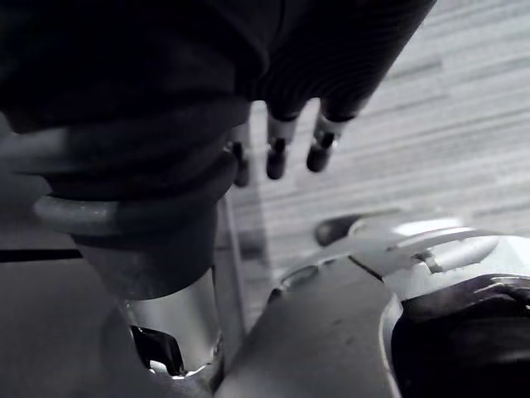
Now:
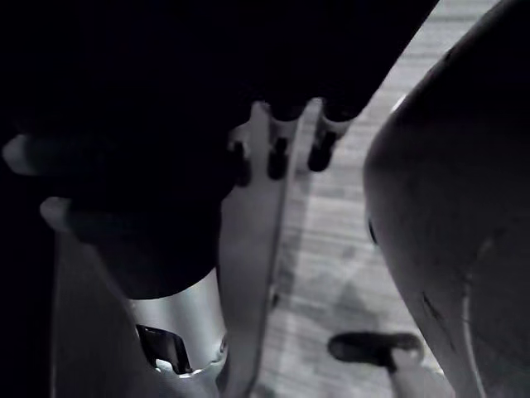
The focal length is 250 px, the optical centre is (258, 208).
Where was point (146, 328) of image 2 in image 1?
on the gripper
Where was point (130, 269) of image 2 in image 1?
on the gripper
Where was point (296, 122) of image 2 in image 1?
on the gripper
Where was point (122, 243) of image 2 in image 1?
on the gripper
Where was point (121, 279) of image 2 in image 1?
on the gripper
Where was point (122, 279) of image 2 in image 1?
on the gripper
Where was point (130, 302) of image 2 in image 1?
on the gripper
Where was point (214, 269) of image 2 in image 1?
on the gripper
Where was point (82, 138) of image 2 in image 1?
on the gripper
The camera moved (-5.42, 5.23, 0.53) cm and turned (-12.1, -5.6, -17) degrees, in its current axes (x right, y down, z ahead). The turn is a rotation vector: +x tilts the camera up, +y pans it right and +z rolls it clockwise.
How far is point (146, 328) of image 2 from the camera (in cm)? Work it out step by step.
Match in image 1: it moves with the camera, so can't triangulate
Estimated depth ≈ 7.0 cm
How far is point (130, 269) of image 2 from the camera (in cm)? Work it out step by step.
Match in image 1: it moves with the camera, so can't triangulate
Estimated depth ≈ 6.3 cm
